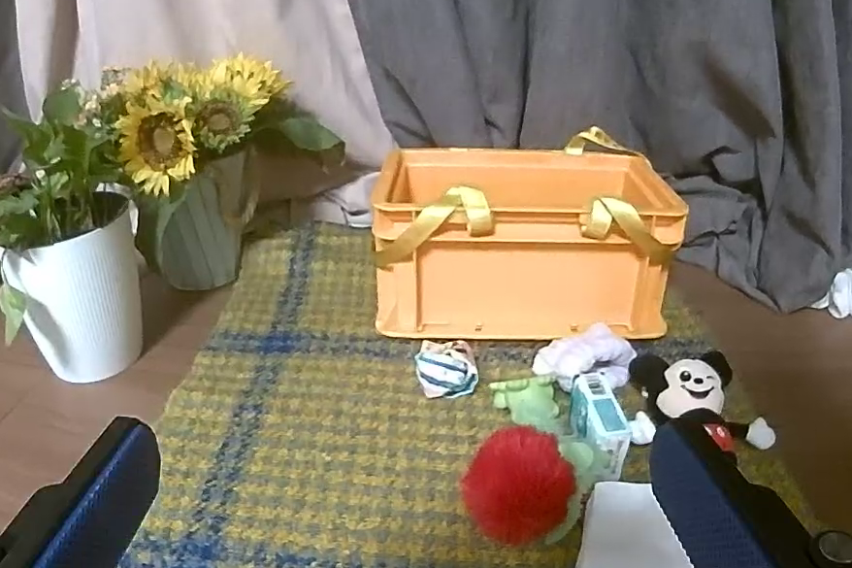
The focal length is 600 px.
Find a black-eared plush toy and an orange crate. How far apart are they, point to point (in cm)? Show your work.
Black-eared plush toy: at (689, 386), depth ≈ 42.1 cm
Orange crate: at (489, 242), depth ≈ 53.3 cm
Offset across the image ≈ 18.5 cm
Depth offset = 53.3 − 42.1 = 11.2 cm
Straight-line distance = √(offset across the image² + depth offset²) = √(18.5² + 11.2²) = 21.6 cm
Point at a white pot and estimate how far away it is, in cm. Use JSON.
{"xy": [80, 285], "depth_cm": 47.8}
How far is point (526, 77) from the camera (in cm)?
71.3
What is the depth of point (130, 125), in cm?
54.5
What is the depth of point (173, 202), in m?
0.553
